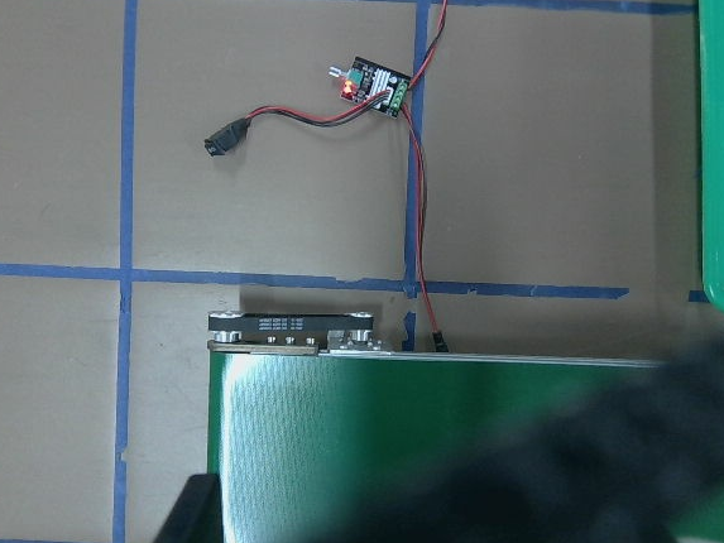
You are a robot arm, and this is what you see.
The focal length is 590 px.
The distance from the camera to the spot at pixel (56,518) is 499 mm.
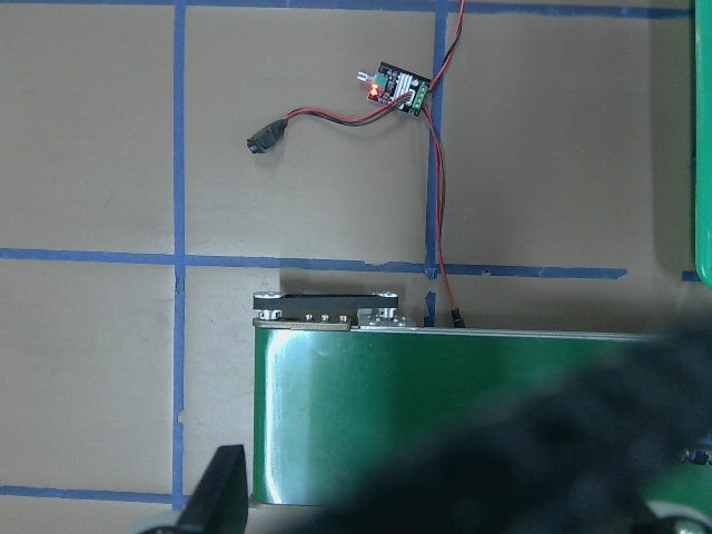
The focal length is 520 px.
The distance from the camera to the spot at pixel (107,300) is 501 mm.
